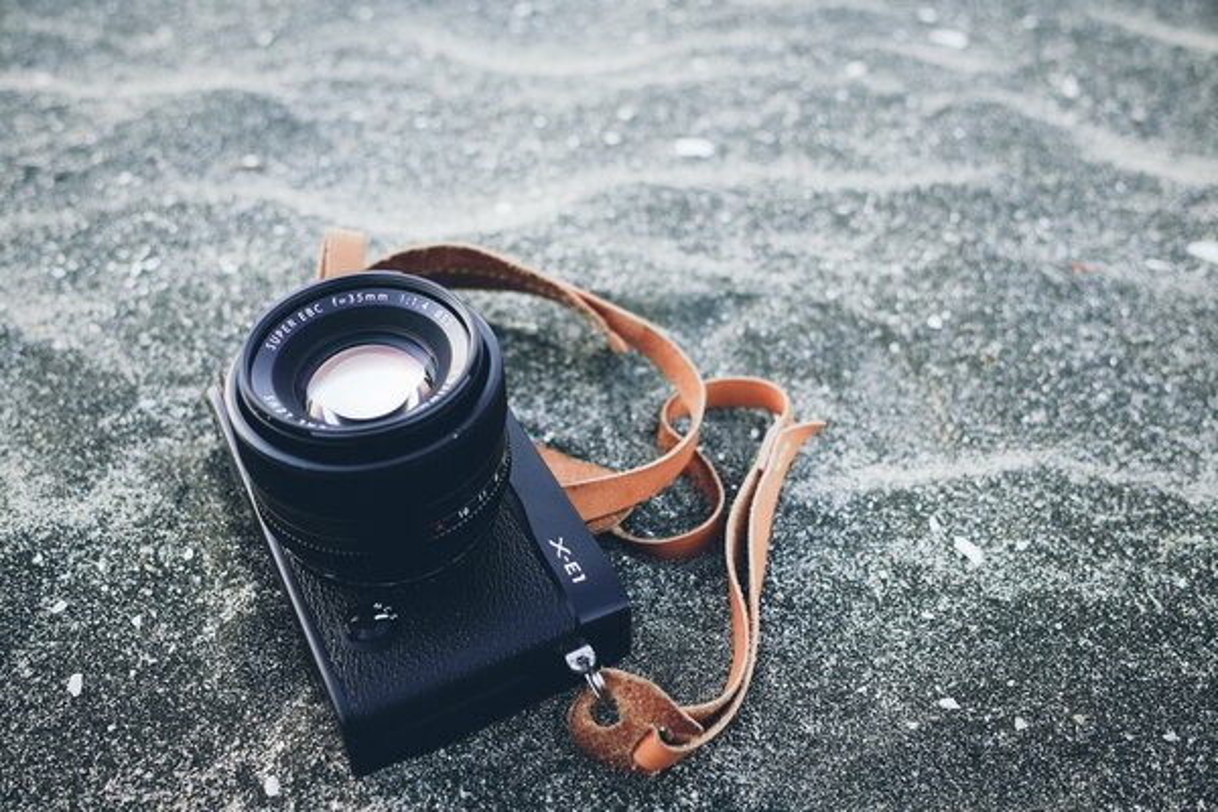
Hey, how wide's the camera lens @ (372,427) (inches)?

It measures about 2.7 in.

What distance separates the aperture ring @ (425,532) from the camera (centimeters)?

About 37.2 cm from the camera.

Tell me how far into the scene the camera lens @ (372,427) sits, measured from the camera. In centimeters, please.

Depth: 35.6 cm.

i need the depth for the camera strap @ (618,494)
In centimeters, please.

Estimated at 44.2 cm.

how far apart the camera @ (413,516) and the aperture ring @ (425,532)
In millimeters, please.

Looks like 7 mm.

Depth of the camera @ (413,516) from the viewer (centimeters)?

Close to 36.7 cm.

